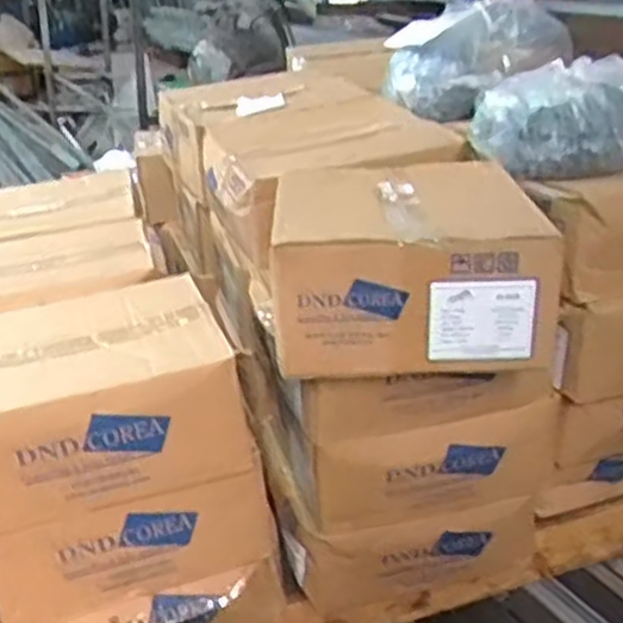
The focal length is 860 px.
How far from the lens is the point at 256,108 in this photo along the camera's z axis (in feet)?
4.540

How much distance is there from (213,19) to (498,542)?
1.712 meters

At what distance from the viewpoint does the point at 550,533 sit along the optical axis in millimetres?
1246

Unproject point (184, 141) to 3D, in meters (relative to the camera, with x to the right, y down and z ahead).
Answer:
(-0.204, -0.272, 1.381)

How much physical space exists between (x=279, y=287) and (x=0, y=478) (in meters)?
0.329

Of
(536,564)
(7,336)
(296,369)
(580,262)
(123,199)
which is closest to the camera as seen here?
(296,369)

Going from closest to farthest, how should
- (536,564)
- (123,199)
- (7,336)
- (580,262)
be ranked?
1. (7,336)
2. (580,262)
3. (536,564)
4. (123,199)

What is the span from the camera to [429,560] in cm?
106.8

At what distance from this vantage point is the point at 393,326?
855 mm

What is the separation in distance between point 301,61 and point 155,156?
38.3 centimetres

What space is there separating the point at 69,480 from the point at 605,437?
730 millimetres

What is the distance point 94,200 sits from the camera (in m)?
1.421

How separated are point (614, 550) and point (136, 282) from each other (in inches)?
32.34

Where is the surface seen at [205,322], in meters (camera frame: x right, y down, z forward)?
(-0.115, 0.012, 0.933)

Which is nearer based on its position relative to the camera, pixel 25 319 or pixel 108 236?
pixel 25 319

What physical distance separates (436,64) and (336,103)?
6.27 inches

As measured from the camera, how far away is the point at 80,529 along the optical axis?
87.6 cm

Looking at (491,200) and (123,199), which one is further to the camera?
(123,199)

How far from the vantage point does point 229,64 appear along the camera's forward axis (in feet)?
7.562

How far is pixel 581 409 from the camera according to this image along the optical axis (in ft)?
3.694

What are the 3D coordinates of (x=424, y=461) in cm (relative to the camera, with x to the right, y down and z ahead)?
(13.3, 17.7, 101.1)

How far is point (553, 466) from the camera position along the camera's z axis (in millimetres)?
1167

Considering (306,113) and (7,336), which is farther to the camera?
(306,113)
